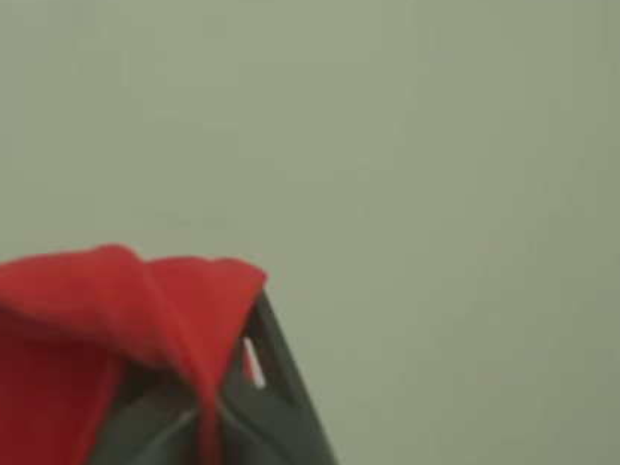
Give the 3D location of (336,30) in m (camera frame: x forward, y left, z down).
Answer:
(0.480, -0.017, -0.132)

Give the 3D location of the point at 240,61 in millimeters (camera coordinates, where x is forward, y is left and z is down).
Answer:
(466, 45, -110)

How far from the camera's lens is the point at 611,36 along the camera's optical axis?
51.7cm

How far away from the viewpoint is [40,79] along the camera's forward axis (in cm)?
44.6

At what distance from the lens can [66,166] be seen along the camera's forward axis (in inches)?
17.88

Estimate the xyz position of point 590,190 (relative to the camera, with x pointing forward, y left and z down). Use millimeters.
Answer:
(519, -195, -29)

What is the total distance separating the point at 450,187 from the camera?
1.639 feet

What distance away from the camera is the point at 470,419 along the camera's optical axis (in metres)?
0.515

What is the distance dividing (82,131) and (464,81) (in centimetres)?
25.5

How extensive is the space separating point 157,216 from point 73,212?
0.054 metres

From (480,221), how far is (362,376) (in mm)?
133

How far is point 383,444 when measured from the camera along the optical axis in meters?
0.505

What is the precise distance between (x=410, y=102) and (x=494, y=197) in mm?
87

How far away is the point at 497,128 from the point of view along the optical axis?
19.84 inches

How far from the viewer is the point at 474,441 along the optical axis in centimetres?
51.7

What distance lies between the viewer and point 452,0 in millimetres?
496

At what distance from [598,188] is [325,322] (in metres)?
0.213
